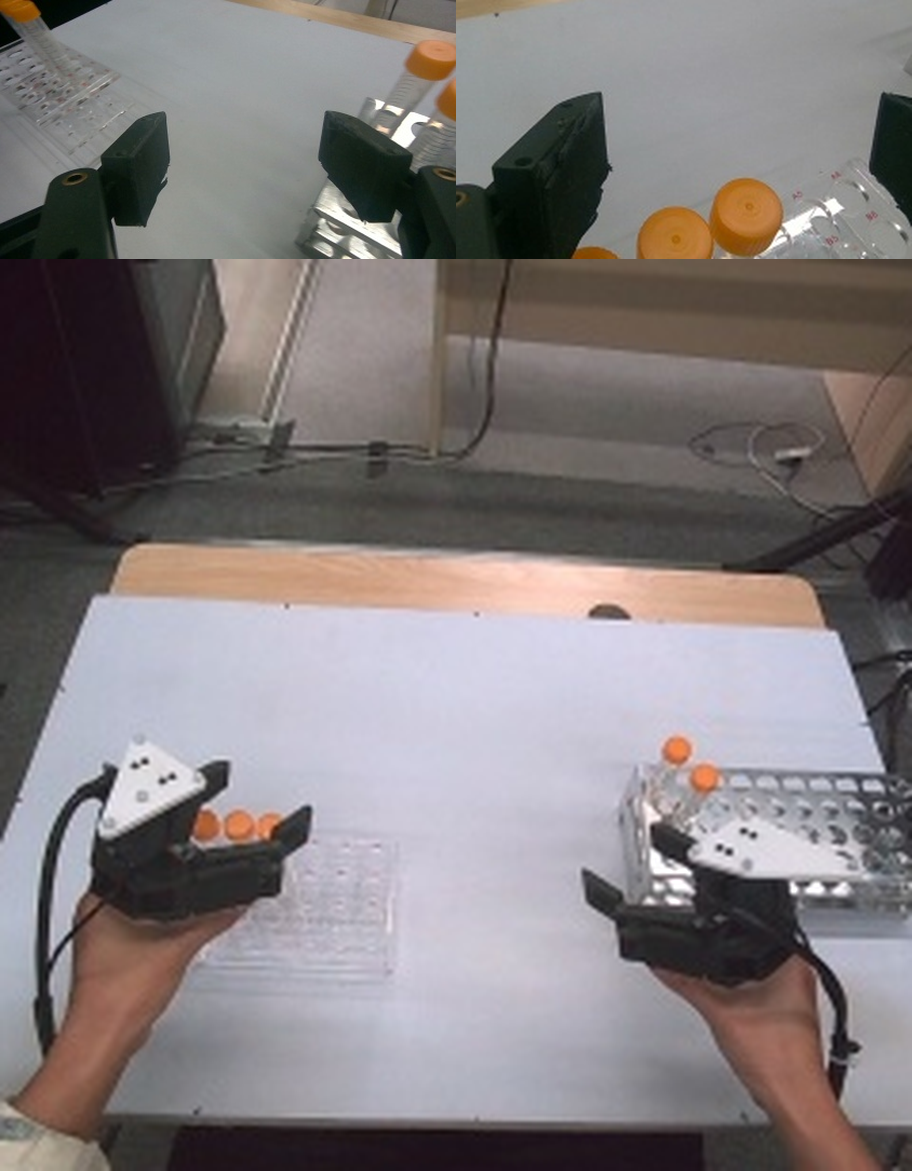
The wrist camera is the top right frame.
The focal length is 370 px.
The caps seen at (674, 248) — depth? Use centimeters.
It's 10 cm away.

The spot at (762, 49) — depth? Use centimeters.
It's 36 cm away.

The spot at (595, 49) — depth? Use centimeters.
It's 34 cm away.

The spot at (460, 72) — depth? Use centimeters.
It's 31 cm away.

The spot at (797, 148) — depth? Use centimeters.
It's 28 cm away.

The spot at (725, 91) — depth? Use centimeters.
It's 32 cm away.

